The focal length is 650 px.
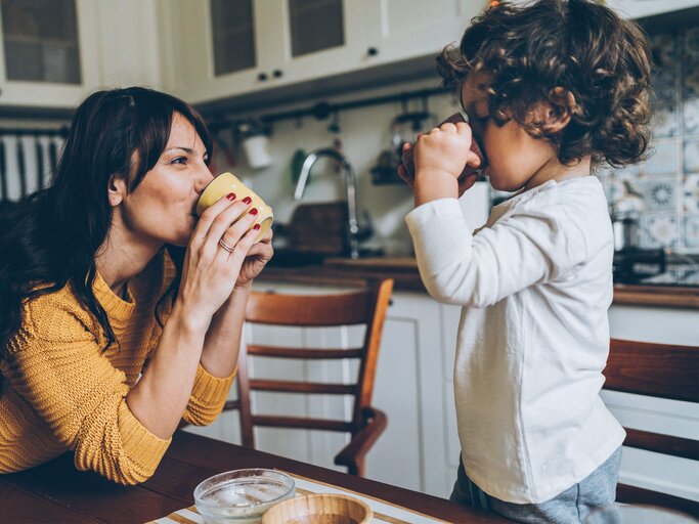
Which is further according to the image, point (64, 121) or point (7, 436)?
point (64, 121)

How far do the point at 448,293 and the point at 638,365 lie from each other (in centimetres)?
40

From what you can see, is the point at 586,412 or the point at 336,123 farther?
the point at 336,123

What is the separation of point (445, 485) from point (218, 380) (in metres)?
1.14

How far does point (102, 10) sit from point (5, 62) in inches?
19.7

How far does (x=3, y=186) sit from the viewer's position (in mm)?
3010

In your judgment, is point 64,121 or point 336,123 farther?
point 64,121

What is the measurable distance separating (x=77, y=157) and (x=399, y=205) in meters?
1.74

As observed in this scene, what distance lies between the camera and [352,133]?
108 inches

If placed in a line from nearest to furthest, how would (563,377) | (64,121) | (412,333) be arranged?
(563,377) < (412,333) < (64,121)

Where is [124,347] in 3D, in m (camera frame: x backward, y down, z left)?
(-1.06, 0.14, 0.36)

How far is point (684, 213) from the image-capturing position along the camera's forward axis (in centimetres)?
195

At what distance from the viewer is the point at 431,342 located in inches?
75.7

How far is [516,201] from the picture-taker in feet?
2.68

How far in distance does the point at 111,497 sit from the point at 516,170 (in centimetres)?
64

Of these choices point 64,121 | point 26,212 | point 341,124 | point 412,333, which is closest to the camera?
point 26,212

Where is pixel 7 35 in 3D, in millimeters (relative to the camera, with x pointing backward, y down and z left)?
(-2812, -978, 1475)

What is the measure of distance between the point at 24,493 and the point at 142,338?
12.9 inches

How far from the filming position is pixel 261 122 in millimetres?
3047

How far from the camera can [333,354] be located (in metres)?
1.46

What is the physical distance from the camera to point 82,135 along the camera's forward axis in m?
0.97

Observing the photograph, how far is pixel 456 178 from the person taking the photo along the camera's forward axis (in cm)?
77

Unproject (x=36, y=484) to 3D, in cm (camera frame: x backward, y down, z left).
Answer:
(-84, 29, 41)
